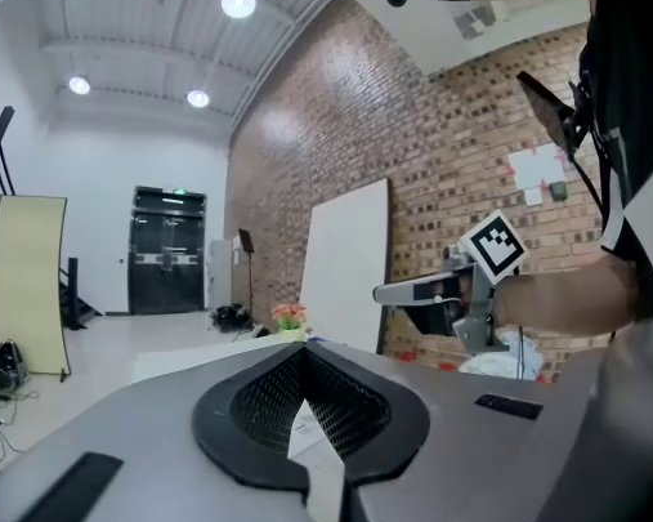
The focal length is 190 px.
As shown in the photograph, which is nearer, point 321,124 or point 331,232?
point 331,232

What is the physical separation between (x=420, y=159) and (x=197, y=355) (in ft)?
5.776

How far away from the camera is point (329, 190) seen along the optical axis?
6.354 ft

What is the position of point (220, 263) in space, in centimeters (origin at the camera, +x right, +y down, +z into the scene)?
(-245.9, 8.5, 414.9)

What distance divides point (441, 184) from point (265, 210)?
254.2cm

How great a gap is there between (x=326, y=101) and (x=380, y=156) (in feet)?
3.927

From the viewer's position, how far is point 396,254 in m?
1.445

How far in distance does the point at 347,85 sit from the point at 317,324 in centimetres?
245.4

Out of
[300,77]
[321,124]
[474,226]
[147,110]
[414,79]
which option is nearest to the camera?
[474,226]

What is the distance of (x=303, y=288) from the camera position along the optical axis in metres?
1.867

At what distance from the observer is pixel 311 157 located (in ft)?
7.017

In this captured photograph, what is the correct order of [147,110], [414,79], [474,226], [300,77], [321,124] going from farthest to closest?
[147,110] → [300,77] → [321,124] → [414,79] → [474,226]

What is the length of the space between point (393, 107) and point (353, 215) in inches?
39.52

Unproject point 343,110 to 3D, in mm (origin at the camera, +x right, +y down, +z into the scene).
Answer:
(218, -1593, 1744)

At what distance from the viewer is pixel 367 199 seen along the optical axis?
4.937 feet

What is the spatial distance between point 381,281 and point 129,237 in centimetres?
551.0

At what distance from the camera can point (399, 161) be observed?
1.371 metres

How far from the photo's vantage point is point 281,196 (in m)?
2.630

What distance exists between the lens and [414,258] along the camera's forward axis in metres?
1.343

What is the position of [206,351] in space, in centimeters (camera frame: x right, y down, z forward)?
(-50.8, 40.4, 71.6)

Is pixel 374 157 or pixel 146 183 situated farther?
pixel 146 183

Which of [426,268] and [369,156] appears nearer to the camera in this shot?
[426,268]

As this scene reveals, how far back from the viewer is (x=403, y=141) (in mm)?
1327
